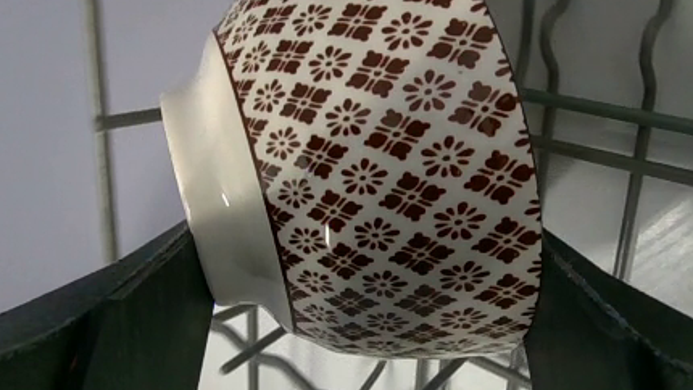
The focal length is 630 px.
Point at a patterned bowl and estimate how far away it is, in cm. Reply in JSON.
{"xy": [347, 136], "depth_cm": 10.7}
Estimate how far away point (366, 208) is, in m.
0.109
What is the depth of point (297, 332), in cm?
13.0
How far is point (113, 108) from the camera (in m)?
0.248
